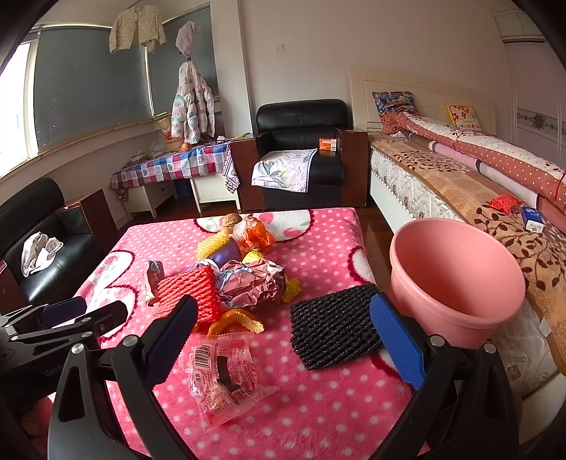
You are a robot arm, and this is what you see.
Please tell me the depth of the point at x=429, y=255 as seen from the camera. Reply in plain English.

Around 0.32 metres.

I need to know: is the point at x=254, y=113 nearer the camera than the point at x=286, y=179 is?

No.

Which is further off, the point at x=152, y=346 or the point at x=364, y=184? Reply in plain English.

Probably the point at x=364, y=184.

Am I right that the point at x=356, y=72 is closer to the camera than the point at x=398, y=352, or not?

No.

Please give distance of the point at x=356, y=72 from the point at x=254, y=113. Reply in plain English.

Somewhere around 1.03 metres.

